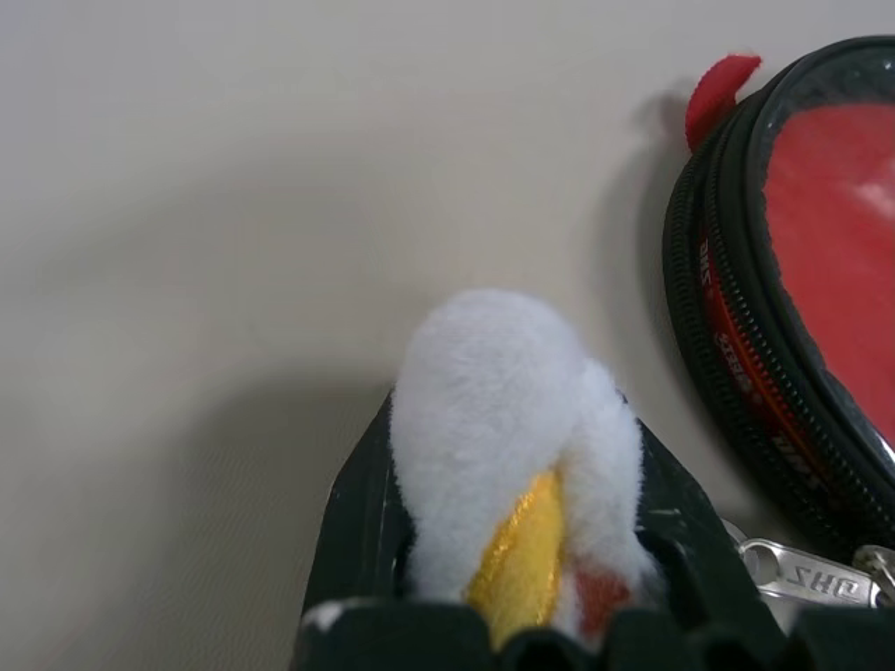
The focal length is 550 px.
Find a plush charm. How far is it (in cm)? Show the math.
Location: (518, 434)
Endpoints: (399, 484), (641, 455)
Span in pixels = sqrt((641 - 399)^2 + (484 - 455)^2) = 244 px
Real span: about 3.1 cm
Distance = focal length * real span / span in pixels = 550 * 3.1 / 244 = 7.0 cm
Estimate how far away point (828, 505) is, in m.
0.108
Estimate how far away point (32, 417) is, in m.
0.103
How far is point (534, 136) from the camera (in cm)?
15.4
